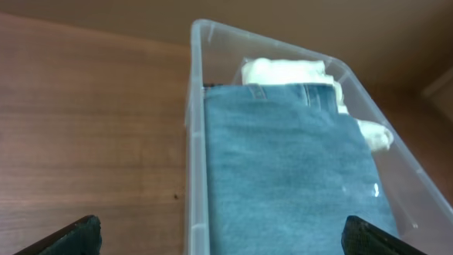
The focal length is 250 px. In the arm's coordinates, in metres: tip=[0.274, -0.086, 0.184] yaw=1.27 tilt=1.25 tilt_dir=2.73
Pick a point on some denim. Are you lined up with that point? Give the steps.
Denim: at (285, 178)
Going straight down, the gripper lands: below the image
Offset right in the image ≈ 0.080 m
Offset up in the image ≈ 0.088 m
Image right, in the arm's axes = (cos(yaw), sin(yaw)) = (cos(1.27), sin(1.27)) = (0.296, 0.955)
Image up, in the arm's axes = (-sin(yaw), cos(yaw)) = (-0.955, 0.296)
Move = offset right × image right + offset up × image up = 0.080 × (0.296, 0.955) + 0.088 × (-0.955, 0.296) = (-0.060, 0.102) m
Goal = tip + move = (0.274, -0.086) + (-0.060, 0.102) = (0.214, 0.016) m
Length of the move = √((-0.060)² + 0.102²) = 0.118 m
Lined up (within 0.02 m)? 0.118 ≥ 0.02, so no
